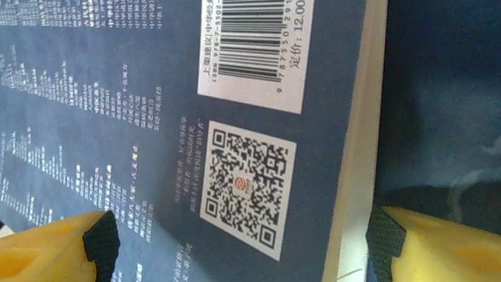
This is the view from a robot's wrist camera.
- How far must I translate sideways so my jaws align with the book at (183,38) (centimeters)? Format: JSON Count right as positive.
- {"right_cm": -1.6}
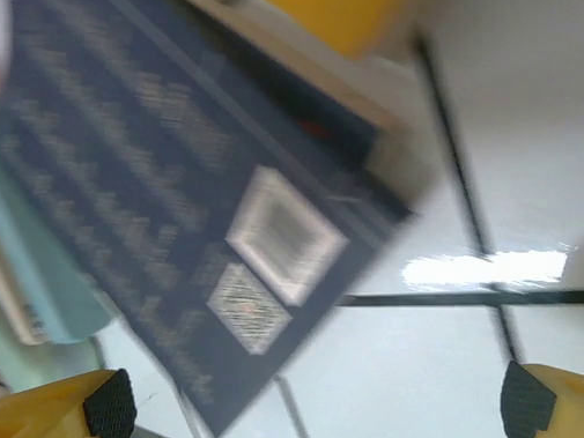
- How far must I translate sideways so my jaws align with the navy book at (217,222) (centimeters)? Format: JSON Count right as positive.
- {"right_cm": -3.1}
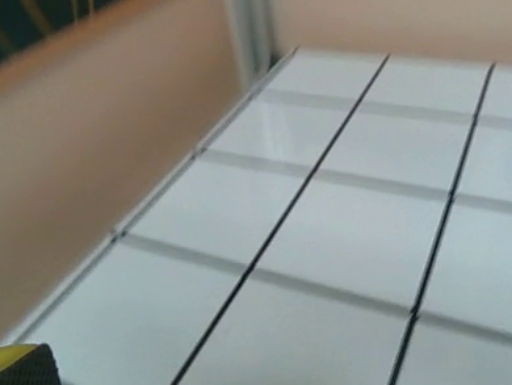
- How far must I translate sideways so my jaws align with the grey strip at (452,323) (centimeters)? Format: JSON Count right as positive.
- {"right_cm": 7.5}
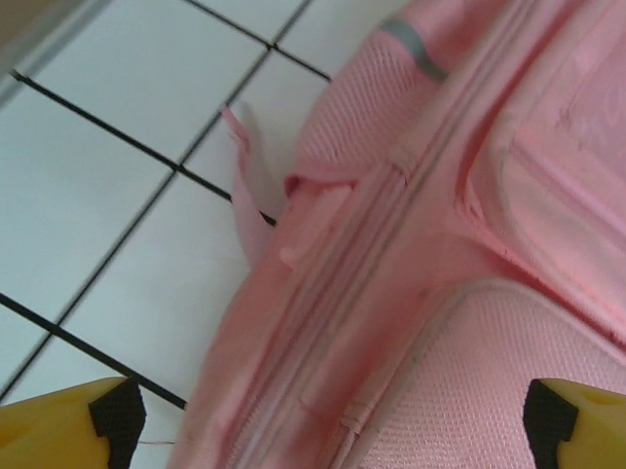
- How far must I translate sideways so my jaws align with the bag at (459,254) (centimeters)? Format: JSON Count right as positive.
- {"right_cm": 4.8}
